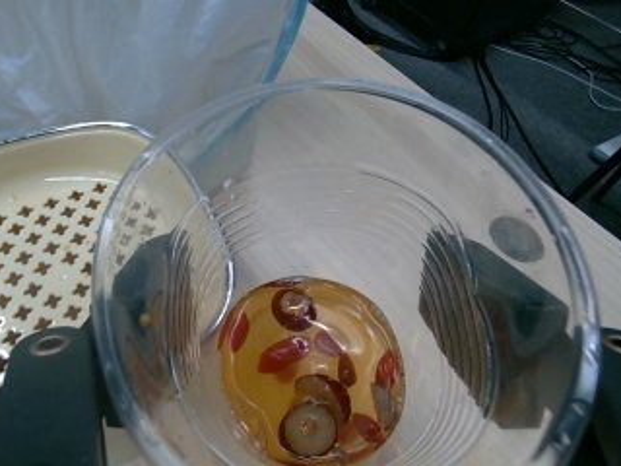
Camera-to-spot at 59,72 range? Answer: 19.1 centimetres.
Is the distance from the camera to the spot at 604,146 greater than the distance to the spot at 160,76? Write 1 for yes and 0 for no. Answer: 1
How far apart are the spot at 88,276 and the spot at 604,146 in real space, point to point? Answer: 175.2 centimetres.
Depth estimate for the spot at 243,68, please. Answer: 23.5 centimetres.
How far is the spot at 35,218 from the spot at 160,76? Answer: 9.5 centimetres.
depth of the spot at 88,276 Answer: 18.7 centimetres.
